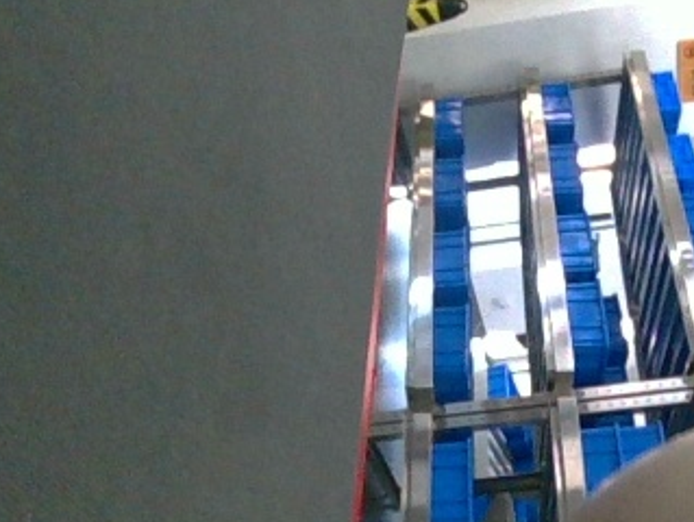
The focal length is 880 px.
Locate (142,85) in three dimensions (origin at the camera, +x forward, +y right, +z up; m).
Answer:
(0.478, -0.101, 0.088)

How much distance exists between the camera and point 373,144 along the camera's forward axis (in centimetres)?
97.6

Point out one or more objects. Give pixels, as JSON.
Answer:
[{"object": "steel shelf", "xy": [553, 303]}]

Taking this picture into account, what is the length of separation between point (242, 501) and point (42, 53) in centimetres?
26.1

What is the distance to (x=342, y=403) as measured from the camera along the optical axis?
0.73 meters

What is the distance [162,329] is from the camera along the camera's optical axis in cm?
45.4

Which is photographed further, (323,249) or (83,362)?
(323,249)

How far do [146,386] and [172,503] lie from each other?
58 millimetres

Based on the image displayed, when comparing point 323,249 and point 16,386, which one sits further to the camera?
point 323,249

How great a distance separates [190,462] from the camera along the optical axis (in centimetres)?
45.9

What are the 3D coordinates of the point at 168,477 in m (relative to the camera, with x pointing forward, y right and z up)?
(0.436, -0.084, -0.104)

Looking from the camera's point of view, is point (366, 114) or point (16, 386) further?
point (366, 114)

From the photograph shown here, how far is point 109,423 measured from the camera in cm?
39.5

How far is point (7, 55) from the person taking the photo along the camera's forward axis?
371mm

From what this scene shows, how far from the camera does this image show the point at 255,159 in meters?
0.63

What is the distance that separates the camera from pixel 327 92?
83.0 cm

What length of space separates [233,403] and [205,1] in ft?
0.83

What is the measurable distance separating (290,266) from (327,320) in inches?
3.16
